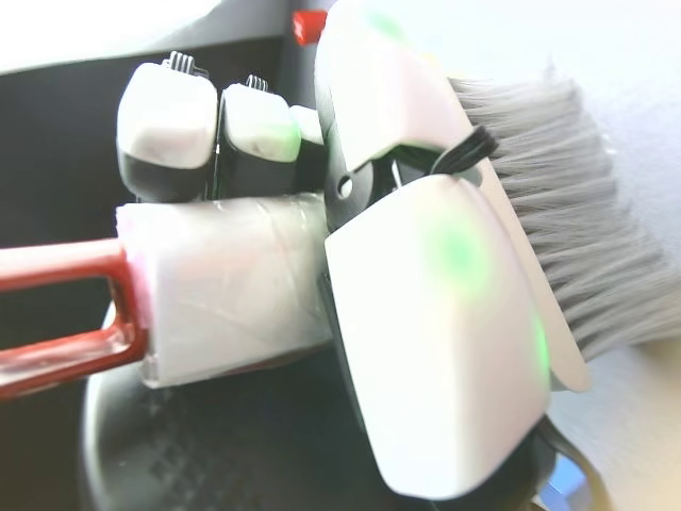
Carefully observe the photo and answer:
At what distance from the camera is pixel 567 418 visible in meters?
0.233
